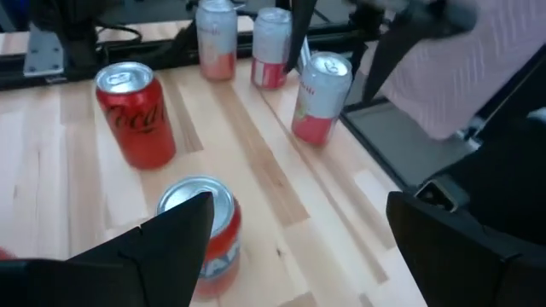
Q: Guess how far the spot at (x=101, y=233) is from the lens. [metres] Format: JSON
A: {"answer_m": 0.300}
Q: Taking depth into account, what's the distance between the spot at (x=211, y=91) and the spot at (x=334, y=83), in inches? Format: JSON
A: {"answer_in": 9.9}
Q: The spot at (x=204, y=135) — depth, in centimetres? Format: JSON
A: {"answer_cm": 42.8}
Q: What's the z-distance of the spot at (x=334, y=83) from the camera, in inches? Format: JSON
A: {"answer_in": 13.8}
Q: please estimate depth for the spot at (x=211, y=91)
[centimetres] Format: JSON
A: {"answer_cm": 51.0}
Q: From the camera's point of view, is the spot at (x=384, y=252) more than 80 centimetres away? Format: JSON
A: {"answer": false}
